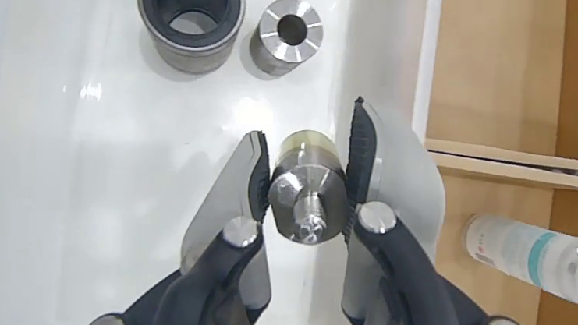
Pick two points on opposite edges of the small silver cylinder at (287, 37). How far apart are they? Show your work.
Actual size: about 3.7 cm
Endpoints: (258, 25), (318, 50)
Apparent size = sqrt((318 - 258)^2 + (50 - 25)^2) = 65 px
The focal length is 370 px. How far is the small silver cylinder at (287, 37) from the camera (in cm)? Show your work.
Distance = focal length * actual size / apparent size = 370 * 3.7 / 65 = 21.1 cm
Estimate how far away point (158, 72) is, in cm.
24.4
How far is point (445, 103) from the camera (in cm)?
30.4
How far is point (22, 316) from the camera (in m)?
0.214
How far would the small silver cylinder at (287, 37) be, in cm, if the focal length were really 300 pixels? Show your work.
Distance = focal length * actual size / apparent size = 300 * 3.7 / 65 = 17.1 cm
